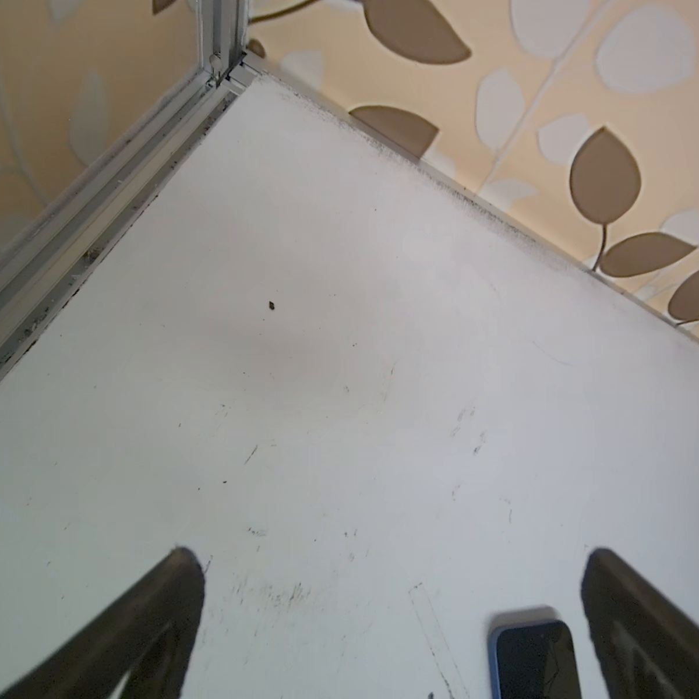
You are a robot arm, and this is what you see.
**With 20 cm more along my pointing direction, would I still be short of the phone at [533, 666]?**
no

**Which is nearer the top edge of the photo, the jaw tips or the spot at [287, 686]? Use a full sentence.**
The jaw tips are closer to the top edge than the spot at [287, 686].

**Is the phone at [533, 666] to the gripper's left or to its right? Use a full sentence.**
With respect to the fingers, the phone at [533, 666] is located on the right.

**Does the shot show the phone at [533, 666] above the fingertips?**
No.

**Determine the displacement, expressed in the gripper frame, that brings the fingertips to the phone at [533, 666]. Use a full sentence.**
The hand-frame displacement from the fingertips to the phone at [533, 666] is 10.1 cm to the right, 22.4 cm down and 9.1 cm forward.

